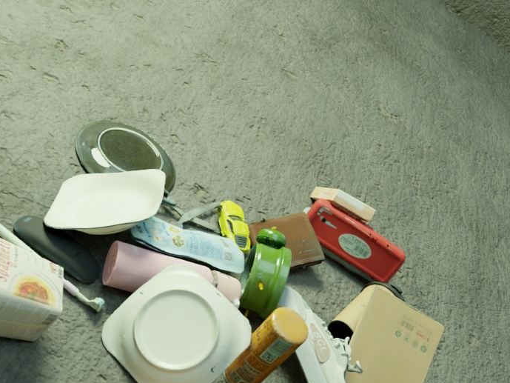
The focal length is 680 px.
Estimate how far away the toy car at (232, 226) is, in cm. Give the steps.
Edge pixels: (232, 201), (243, 252)
Real size ≈ 8.8 cm
Apparent size = √((243 - 232)² + (252 - 201)²) = 52 px
Depth = focal length · real size / apparent size = 680 · 8.8 / 52 = 115.1 cm
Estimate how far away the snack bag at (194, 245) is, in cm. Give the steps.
Edge pixels: (130, 230), (244, 264)
Real size ≈ 18.4 cm
Apparent size = √((244 - 130)² + (264 - 230)²) = 119 px
Depth = focal length · real size / apparent size = 680 · 18.4 / 119 = 105.1 cm
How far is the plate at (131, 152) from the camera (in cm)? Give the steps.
Edge pixels: (75, 141), (174, 168)
Real size ≈ 17.2 cm
Apparent size = √((174 - 75)² + (168 - 141)²) = 103 px
Depth = focal length · real size / apparent size = 680 · 17.2 / 103 = 113.6 cm
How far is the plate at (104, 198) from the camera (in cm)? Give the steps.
Edge pixels: (49, 207), (162, 200)
Real size ≈ 16.5 cm
Apparent size = √((162 - 49)² + (207 - 200)²) = 113 px
Depth = focal length · real size / apparent size = 680 · 16.5 / 113 = 99.3 cm
